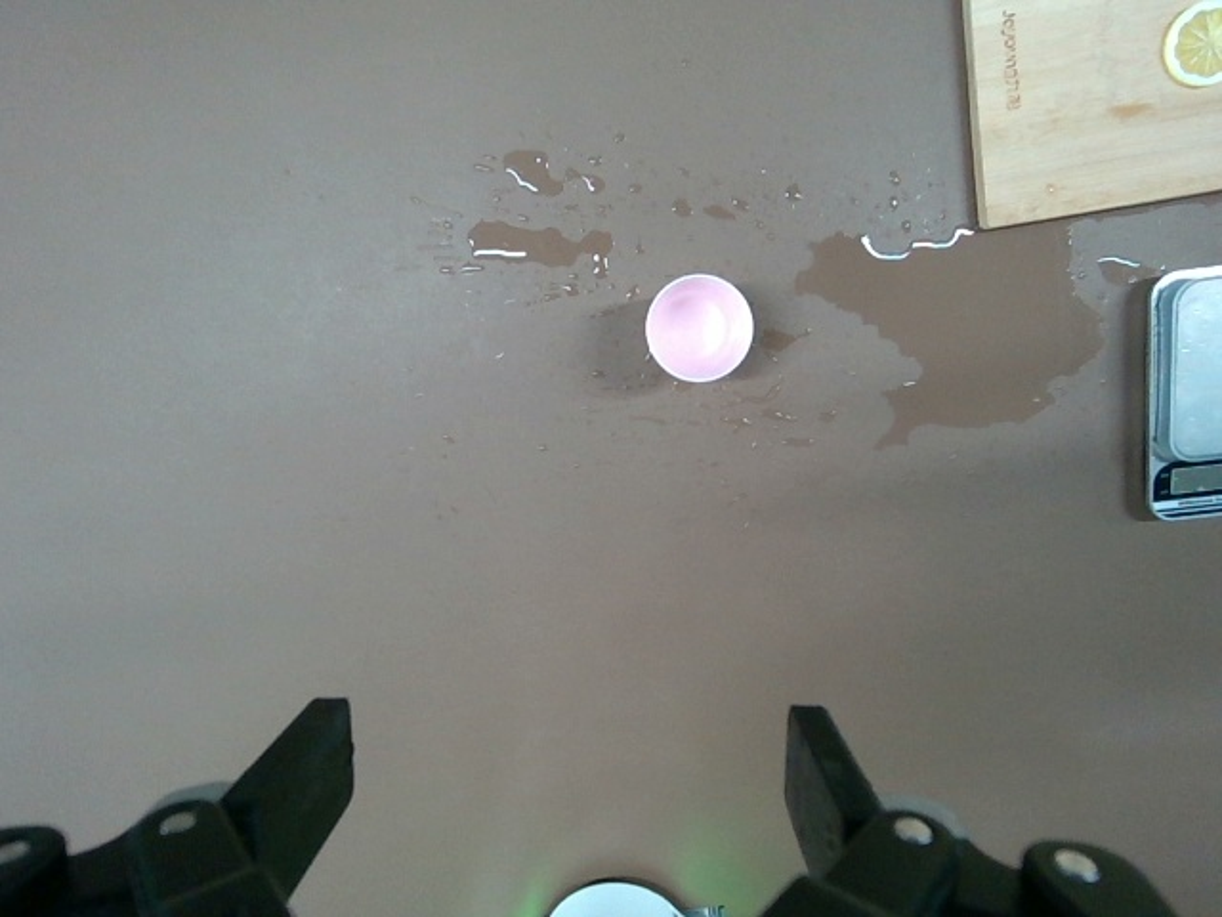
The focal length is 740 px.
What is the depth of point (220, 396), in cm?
63.5
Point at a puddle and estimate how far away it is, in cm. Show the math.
Pixel: (986, 310)
Edge pixels: (938, 252), (970, 426)
Span in pixels = √((970 - 938)² + (426 - 252)²) = 177 px
Real span ≈ 14.8 cm
Distance = focal length · real span / span in pixels = 740 · 14.8 / 177 = 61.9 cm
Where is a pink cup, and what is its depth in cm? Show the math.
Pixel: (697, 323)
Edge pixels: (662, 290), (737, 366)
Span in pixels = √((737 - 662)² + (366 - 290)²) = 107 px
Real span ≈ 8.1 cm
Distance = focal length · real span / span in pixels = 740 · 8.1 / 107 = 56.0 cm
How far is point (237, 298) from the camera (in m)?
0.619
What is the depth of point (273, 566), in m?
0.664
